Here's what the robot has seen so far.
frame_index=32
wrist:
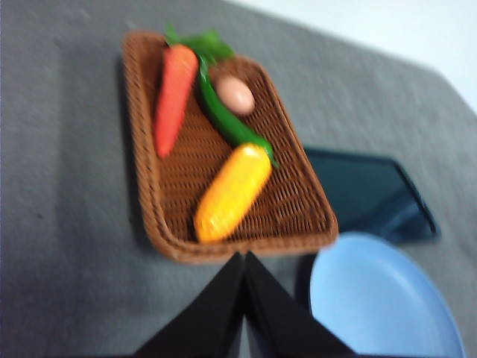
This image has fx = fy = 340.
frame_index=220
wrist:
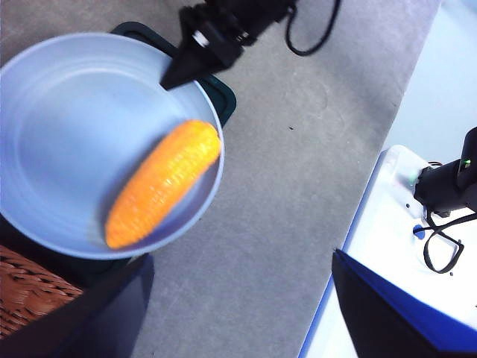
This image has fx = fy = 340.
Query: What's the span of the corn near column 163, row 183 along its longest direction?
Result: 0.142 metres.
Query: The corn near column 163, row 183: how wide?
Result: 0.046 metres.
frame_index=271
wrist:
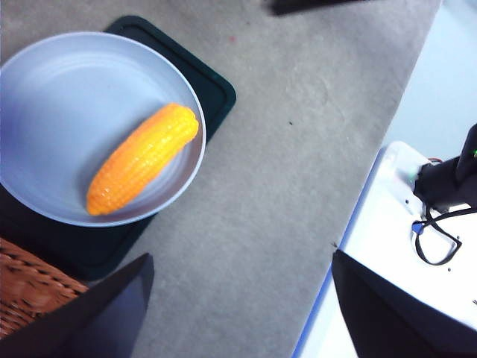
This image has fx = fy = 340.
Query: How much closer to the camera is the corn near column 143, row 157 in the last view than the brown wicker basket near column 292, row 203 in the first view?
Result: 0.067 metres.
